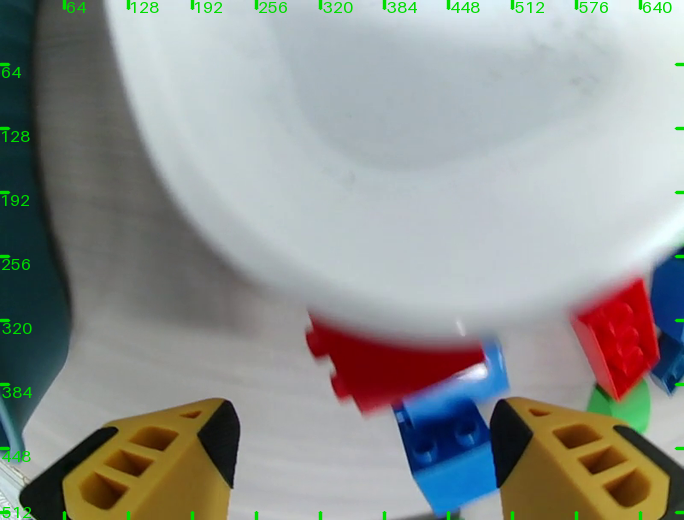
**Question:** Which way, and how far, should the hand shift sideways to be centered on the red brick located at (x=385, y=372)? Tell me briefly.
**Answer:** Looks like 0.6 cm right.

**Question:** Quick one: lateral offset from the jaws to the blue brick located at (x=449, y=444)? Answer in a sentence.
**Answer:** I'd say 3.1 cm right.

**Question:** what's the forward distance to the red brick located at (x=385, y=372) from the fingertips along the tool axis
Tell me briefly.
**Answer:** 0.8 cm.

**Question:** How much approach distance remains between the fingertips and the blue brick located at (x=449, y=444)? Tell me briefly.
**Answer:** Approx. 0.7 cm.

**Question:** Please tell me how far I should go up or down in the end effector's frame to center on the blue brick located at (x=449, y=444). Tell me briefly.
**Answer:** Target offset 2.3 cm down.

